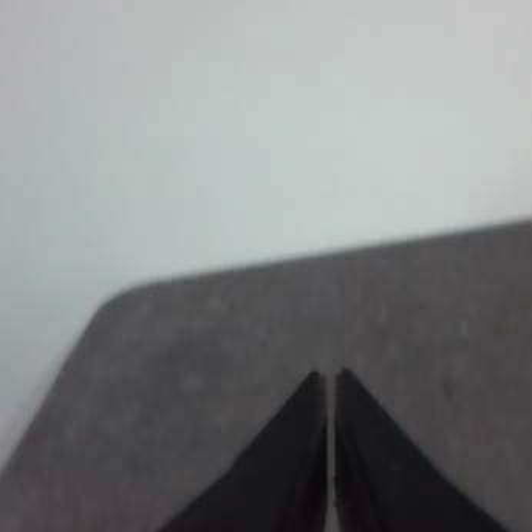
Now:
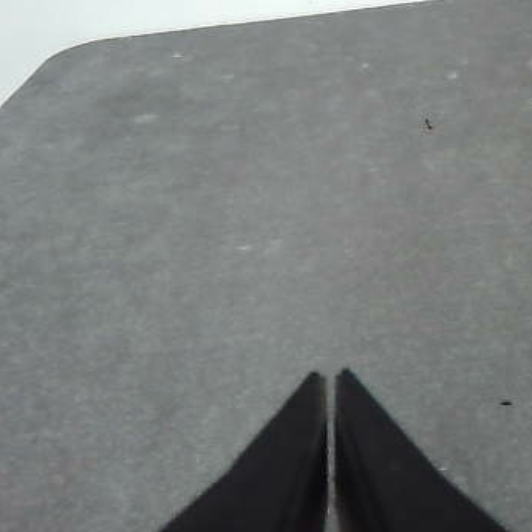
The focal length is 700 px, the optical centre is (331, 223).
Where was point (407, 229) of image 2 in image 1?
hidden
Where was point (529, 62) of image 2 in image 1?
[530, 313]
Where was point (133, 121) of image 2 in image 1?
[182, 386]
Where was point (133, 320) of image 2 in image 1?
out of view
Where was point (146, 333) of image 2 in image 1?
out of view
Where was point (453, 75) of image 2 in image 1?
[464, 328]
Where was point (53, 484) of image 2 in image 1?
out of view
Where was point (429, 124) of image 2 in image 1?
[446, 390]
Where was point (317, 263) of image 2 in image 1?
out of view
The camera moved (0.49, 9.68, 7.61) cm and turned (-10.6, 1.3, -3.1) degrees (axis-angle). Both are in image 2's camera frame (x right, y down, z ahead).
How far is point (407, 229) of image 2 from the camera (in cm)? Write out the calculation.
Match in image 1: hidden, so can't triangulate
Estimated depth ≈ 37.0 cm
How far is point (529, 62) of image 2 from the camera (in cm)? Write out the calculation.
Match in image 1: (530, 313)
Lens distortion: small
With the camera's turn undone = (530, 313) rotated by (10.6, -1.3, 3.1) degrees = (510, 193)
Shift in y = 193 - 62 = 131 px
Pixels from centre = 193 - 223 = -30 px
Depth = (focal length × move down - pixels from centre × move ahead) / shift = (700 × 9.68 - (-30) × 7.61) / 131 = (6776 - (-228.3)) / 131 = 7004.3 / 131 = 53.5 cm
